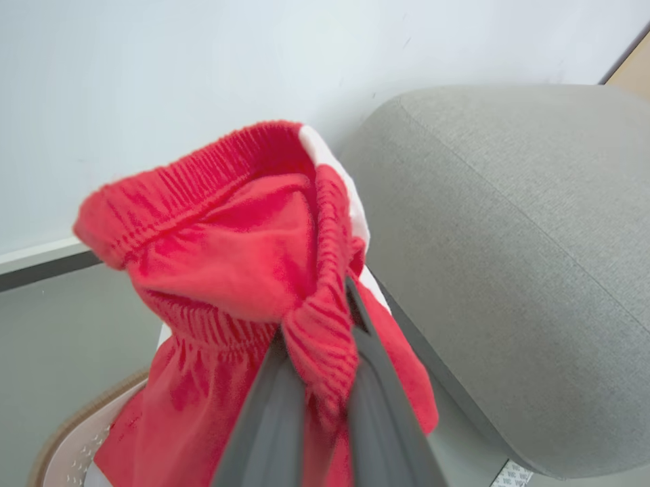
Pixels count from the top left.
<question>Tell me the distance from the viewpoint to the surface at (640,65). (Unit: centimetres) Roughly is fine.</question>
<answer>112 centimetres</answer>
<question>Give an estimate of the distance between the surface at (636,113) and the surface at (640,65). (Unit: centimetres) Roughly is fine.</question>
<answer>80 centimetres</answer>
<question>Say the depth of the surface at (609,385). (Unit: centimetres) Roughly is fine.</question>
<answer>33 centimetres</answer>
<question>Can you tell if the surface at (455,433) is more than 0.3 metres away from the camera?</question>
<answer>yes</answer>
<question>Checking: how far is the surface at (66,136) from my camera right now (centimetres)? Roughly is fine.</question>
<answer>38 centimetres</answer>
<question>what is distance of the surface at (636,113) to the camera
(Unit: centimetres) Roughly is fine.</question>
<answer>62 centimetres</answer>
